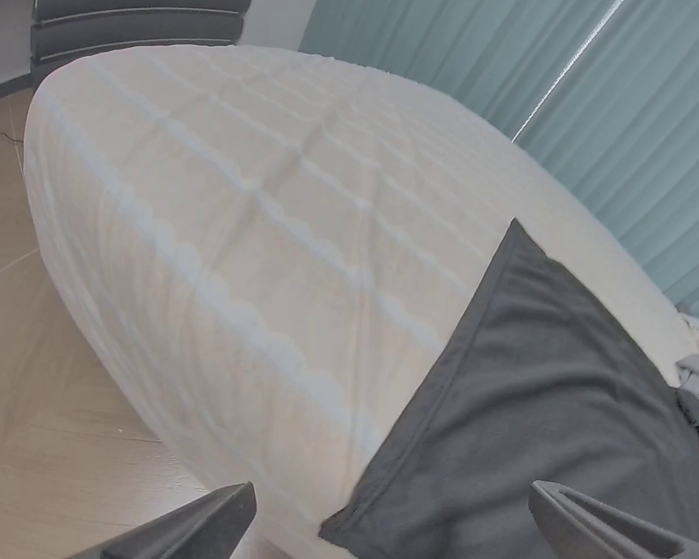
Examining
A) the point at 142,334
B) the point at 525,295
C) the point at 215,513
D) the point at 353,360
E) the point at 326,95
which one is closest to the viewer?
the point at 215,513

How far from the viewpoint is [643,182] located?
3.530ft

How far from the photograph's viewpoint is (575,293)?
33.2cm

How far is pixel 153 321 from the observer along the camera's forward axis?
0.550ft

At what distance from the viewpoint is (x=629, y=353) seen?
0.304 metres

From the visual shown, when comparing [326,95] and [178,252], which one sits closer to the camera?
[178,252]

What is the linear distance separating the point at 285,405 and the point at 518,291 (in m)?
0.241

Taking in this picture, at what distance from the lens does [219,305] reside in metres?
0.159

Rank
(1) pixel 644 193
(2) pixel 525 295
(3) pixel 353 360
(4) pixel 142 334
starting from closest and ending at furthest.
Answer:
1. (3) pixel 353 360
2. (4) pixel 142 334
3. (2) pixel 525 295
4. (1) pixel 644 193

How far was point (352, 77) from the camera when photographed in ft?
2.124

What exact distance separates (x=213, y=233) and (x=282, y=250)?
0.045m

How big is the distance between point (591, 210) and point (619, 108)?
54.8 cm

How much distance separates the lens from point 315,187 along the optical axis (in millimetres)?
256

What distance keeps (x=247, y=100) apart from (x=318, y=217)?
22.8cm

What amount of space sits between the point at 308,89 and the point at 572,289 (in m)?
0.485

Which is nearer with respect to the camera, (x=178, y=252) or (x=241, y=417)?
(x=241, y=417)

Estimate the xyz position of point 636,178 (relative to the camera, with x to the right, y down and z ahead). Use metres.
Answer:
(1.382, -0.595, 1.095)

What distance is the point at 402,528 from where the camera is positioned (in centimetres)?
11.5

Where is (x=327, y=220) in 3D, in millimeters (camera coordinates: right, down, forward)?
(-17, -45, 231)

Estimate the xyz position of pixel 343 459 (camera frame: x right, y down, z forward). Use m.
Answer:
(-0.005, 0.086, 0.129)

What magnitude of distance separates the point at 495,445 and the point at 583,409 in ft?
0.434

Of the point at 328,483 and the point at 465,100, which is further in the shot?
the point at 465,100

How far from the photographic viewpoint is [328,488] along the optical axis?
0.128 metres
